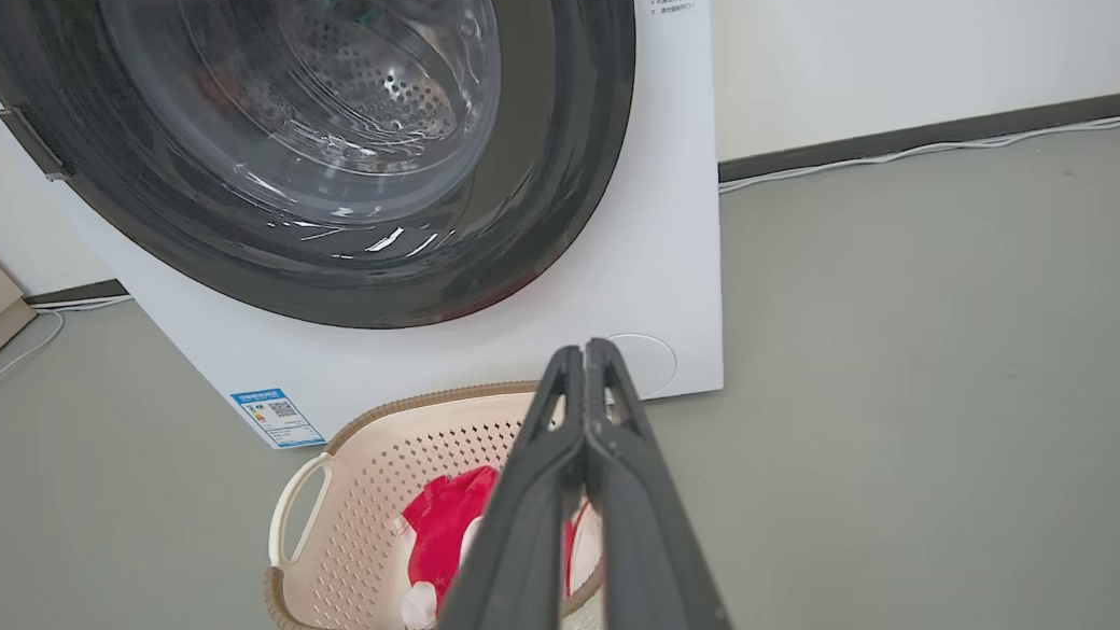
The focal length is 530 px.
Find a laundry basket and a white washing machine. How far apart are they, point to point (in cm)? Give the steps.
Laundry basket: at (345, 598), depth: about 52.3 cm
White washing machine: at (306, 221), depth: about 51.0 cm
Gap across the image: about 37.4 cm
Depth gap = 52.3 - 51.0 = 1.3 cm
Distance = sqrt(gap across the image^2 + depth gap^2) = sqrt(37.4^2 + 1.3^2) = 37.4 cm
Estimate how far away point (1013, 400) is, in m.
0.579
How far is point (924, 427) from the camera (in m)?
0.581
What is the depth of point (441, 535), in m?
0.533
